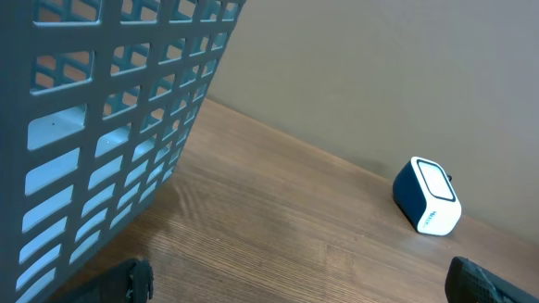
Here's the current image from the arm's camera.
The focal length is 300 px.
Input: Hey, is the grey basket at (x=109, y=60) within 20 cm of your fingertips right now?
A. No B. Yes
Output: B. Yes
